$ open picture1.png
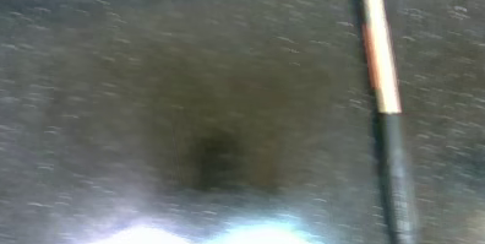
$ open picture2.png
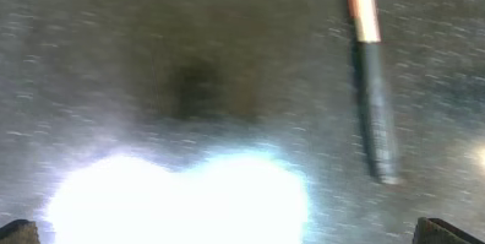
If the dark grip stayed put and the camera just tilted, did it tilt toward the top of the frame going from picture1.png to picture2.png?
No
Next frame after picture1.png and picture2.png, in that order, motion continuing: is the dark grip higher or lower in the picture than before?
Higher
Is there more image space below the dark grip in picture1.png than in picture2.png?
No
